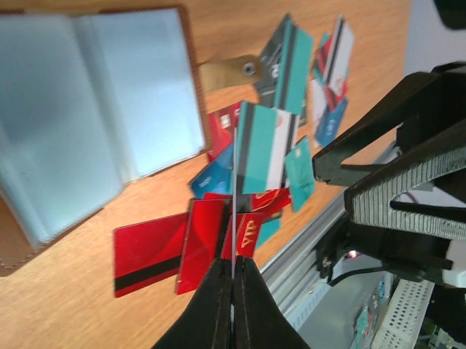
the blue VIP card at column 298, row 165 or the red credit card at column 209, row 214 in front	the red credit card
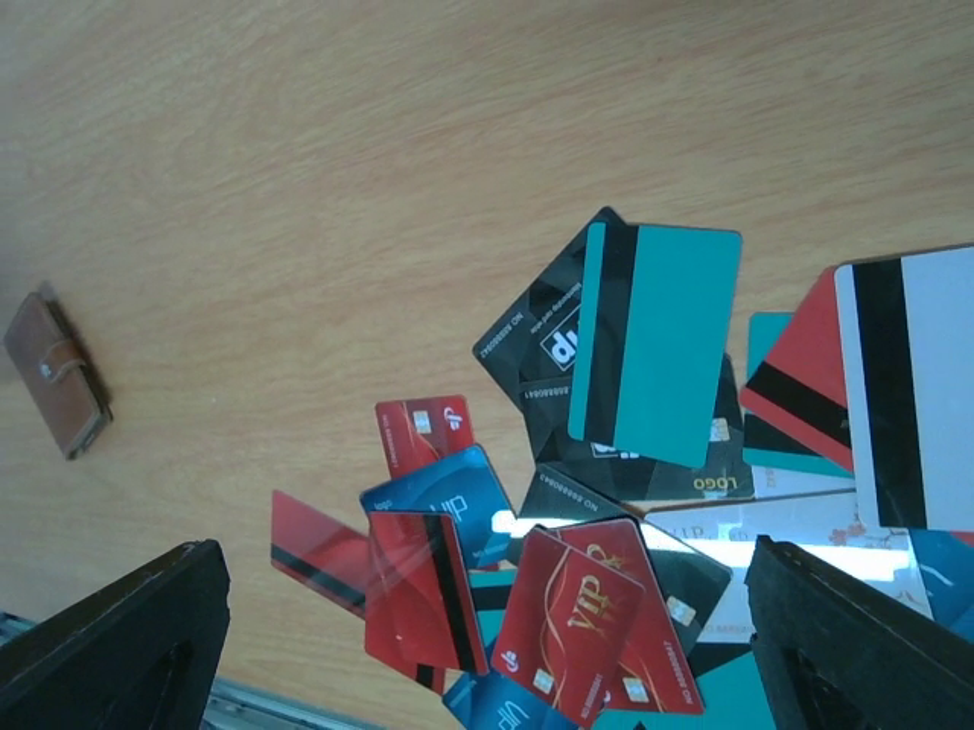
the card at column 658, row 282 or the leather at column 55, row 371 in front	the card
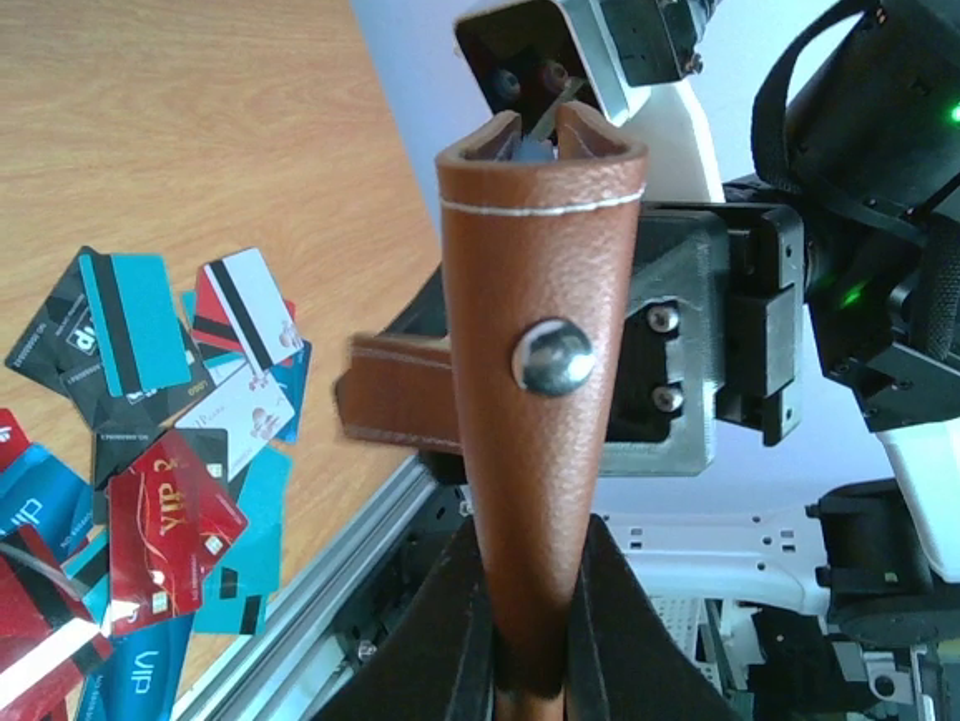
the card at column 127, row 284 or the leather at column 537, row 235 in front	the leather
